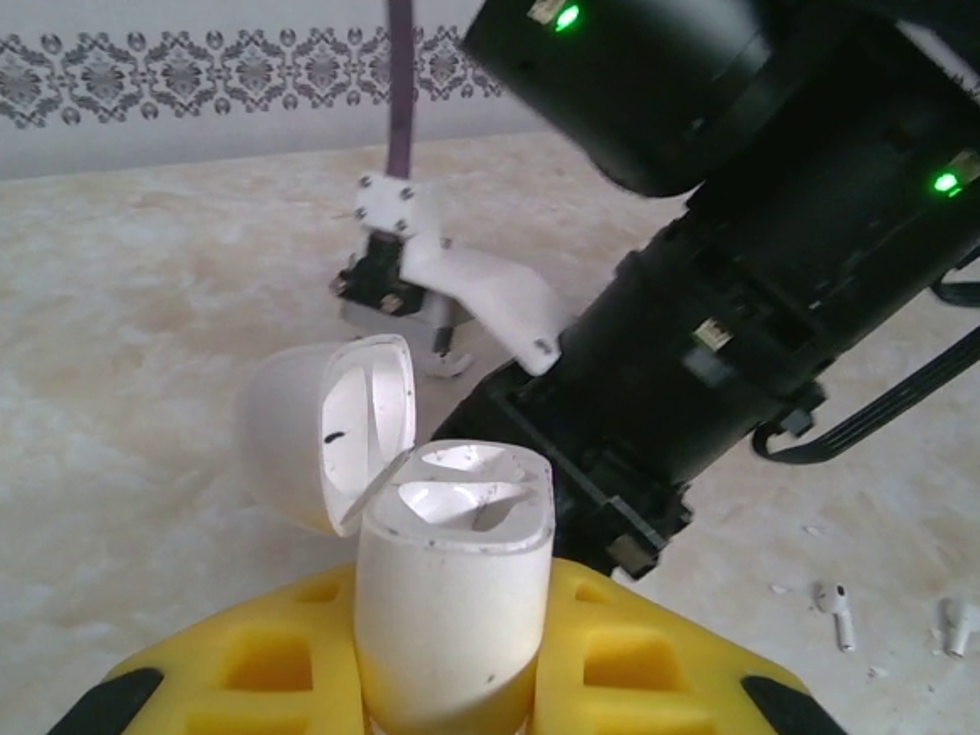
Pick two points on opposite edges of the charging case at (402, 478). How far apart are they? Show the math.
Actual size ~ 4.5 cm
Edge pixels: (334, 345), (524, 715)
Apparent size = sqrt((524 - 334)**2 + (715 - 345)**2) = 416 px
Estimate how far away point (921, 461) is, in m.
0.430
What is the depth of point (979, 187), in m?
0.134
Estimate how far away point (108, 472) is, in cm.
35.0
